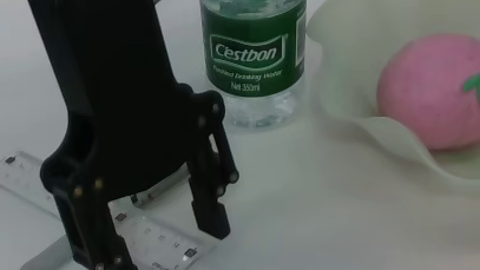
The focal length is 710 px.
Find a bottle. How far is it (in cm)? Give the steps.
Position in the image: (252, 5)
Opposite edges: (201, 7), (306, 7)
Size in pixels = 306 - 201 = 105 px
True size: about 5.6 cm
Distance from the camera = focal length * true size / size in pixels = 710 * 5.6 / 105 = 37.9 cm
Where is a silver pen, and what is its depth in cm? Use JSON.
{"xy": [34, 267], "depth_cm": 37.0}
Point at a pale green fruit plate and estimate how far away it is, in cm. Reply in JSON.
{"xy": [370, 126], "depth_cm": 36.6}
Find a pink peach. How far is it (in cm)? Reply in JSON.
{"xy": [441, 91], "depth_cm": 36.9}
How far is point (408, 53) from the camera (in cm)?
38.7
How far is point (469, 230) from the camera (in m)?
0.366
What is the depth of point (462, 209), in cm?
37.6
